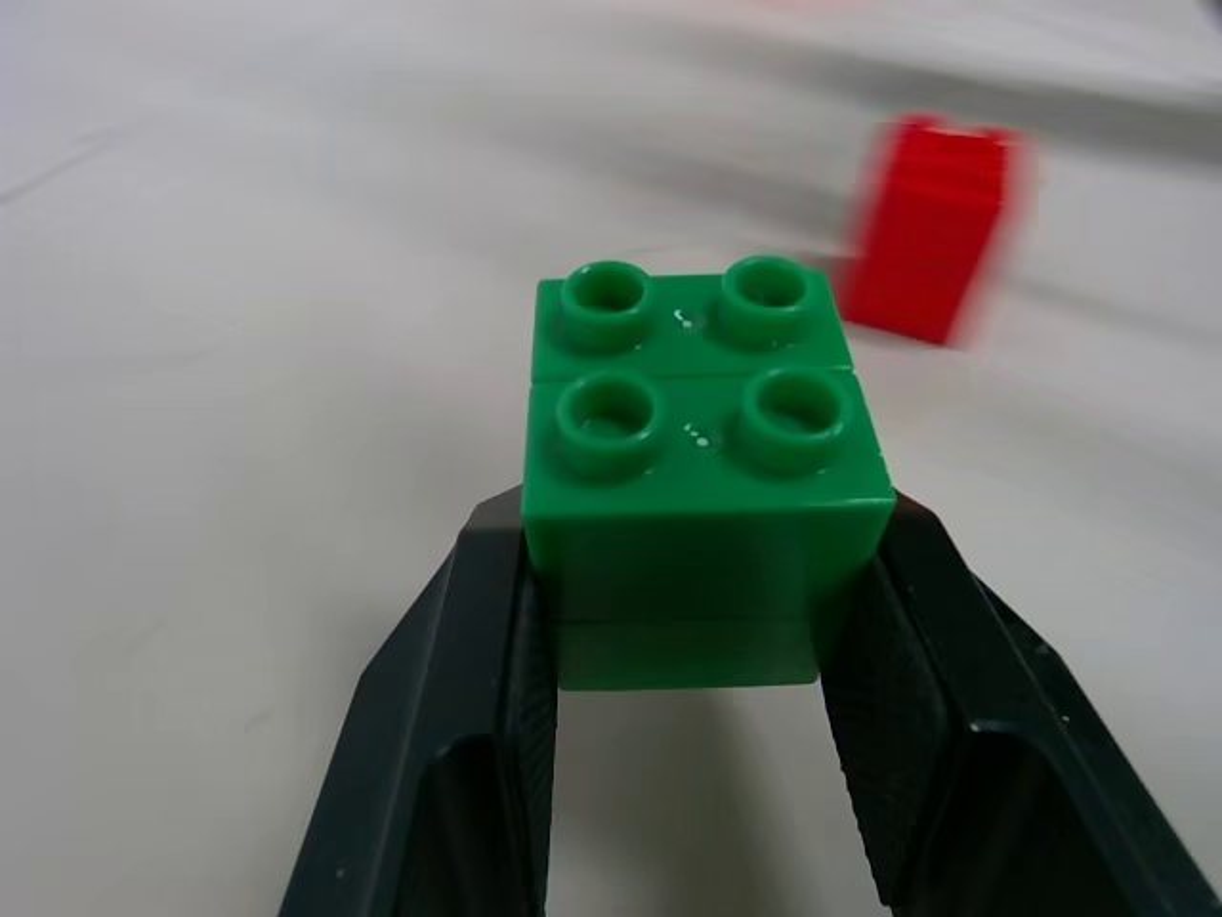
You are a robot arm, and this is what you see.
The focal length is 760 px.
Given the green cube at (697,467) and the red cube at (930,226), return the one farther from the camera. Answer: The red cube
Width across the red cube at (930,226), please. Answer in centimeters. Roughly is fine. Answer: Approx. 3 cm
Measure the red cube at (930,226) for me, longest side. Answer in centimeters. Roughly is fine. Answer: Approx. 5 cm
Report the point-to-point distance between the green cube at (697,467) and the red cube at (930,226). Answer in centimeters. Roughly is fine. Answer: Approx. 13 cm
